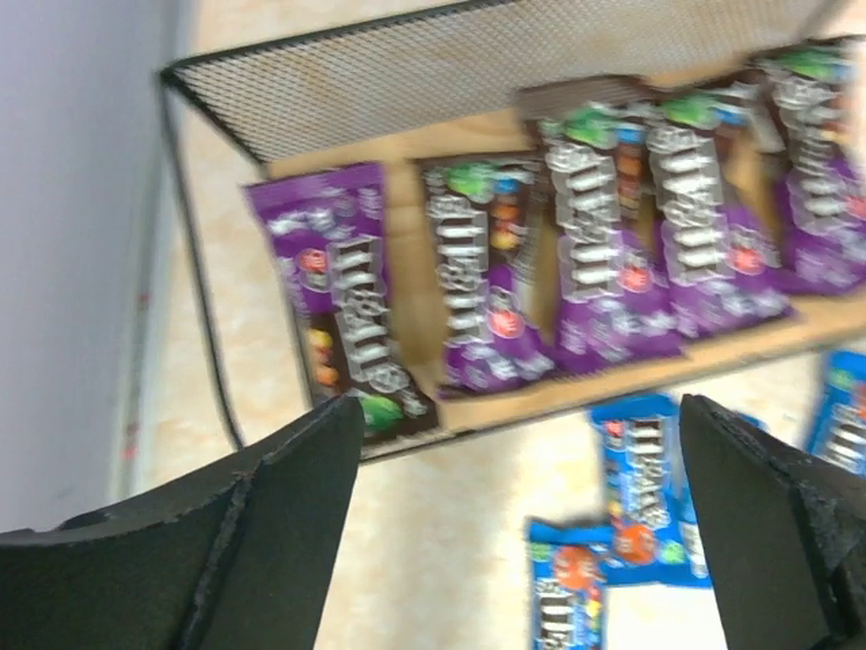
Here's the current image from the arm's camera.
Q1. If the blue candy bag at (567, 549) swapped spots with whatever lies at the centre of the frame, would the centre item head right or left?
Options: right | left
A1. right

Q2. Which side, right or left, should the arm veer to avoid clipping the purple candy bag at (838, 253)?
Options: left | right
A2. left

